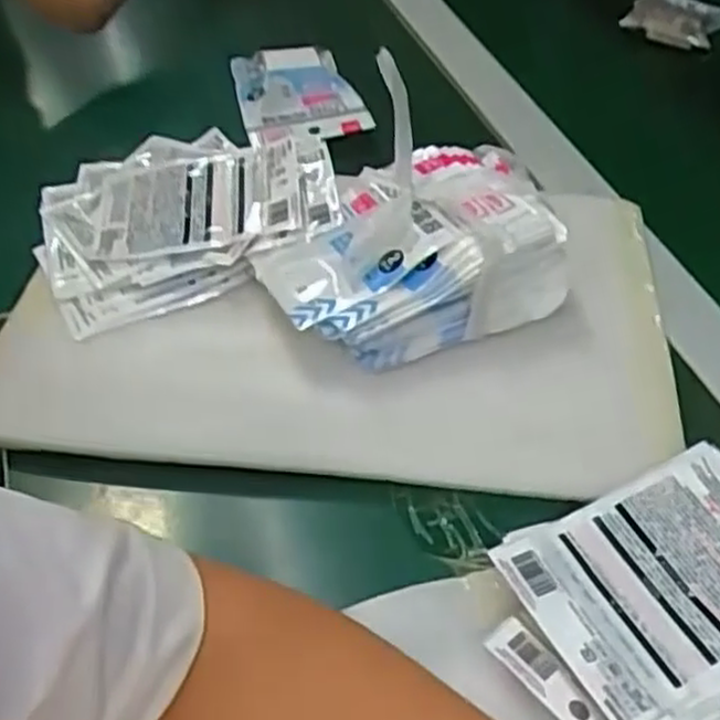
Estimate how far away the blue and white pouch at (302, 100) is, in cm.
67.1
